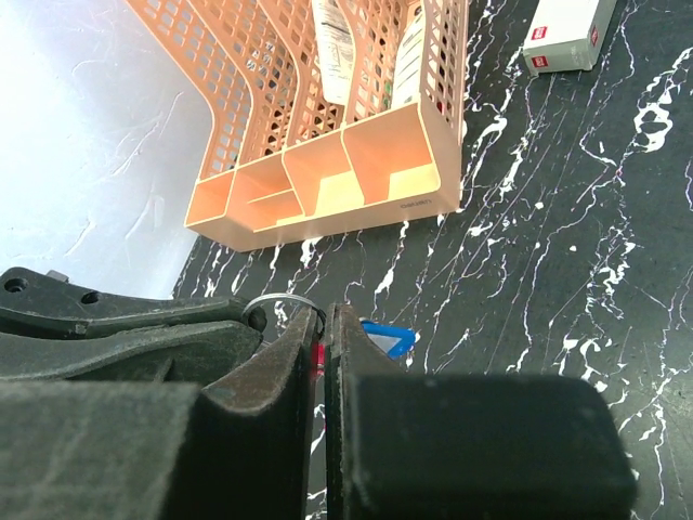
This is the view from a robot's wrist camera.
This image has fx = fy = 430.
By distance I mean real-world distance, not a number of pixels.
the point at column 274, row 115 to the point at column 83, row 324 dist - 18 inches
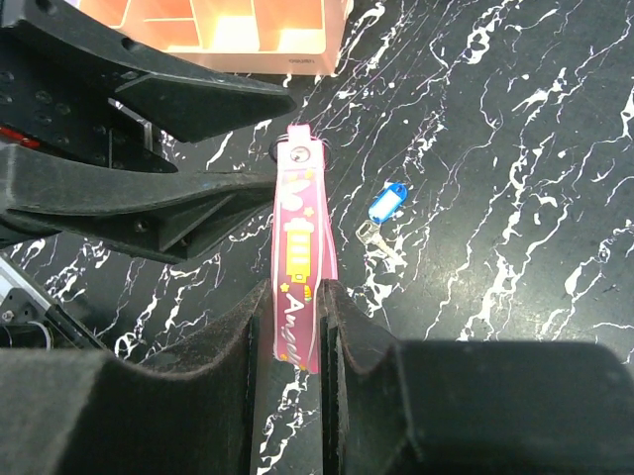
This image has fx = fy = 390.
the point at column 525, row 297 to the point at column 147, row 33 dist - 21 inches
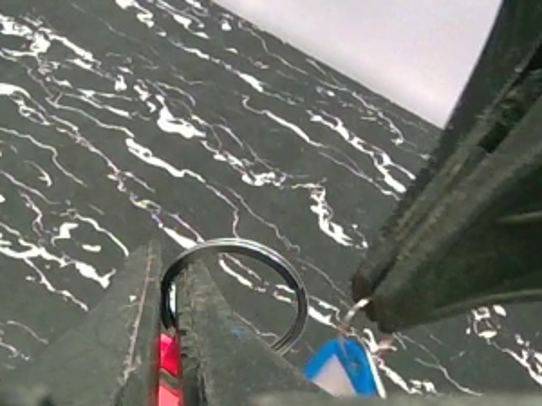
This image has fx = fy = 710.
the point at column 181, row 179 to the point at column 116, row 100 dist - 4 inches
